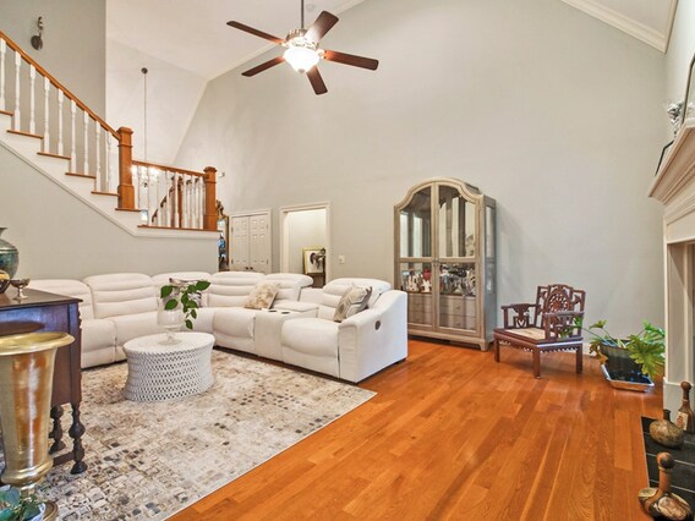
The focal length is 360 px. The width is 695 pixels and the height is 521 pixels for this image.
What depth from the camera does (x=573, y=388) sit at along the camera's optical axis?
3.01m

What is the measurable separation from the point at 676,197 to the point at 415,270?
2943 mm

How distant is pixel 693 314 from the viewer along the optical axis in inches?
87.2

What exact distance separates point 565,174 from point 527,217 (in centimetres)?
61

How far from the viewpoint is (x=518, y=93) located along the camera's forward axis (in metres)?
4.31

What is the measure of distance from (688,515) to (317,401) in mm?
2112

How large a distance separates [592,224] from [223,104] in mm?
7610

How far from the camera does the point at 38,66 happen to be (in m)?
4.03

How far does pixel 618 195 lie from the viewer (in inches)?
148

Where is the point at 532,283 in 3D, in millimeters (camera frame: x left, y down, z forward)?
(-2254, 275, 4282)

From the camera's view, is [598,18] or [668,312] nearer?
[668,312]

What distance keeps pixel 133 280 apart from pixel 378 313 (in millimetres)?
3213

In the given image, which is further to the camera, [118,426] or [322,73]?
[322,73]

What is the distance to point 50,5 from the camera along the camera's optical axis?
4843 mm

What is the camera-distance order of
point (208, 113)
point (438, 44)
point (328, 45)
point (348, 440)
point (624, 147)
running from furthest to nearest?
point (208, 113) → point (328, 45) → point (438, 44) → point (624, 147) → point (348, 440)

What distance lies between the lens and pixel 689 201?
65.1 inches

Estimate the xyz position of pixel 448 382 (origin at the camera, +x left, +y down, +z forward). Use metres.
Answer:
(-0.91, 1.10, 3.19)

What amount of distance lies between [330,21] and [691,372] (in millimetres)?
3787

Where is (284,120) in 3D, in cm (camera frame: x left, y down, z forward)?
(121, -270, 687)

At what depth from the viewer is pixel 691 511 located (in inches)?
59.5

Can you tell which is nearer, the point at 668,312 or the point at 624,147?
the point at 668,312

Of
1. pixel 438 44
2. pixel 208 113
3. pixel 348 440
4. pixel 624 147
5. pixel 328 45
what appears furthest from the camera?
pixel 208 113

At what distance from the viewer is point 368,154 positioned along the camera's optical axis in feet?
18.6
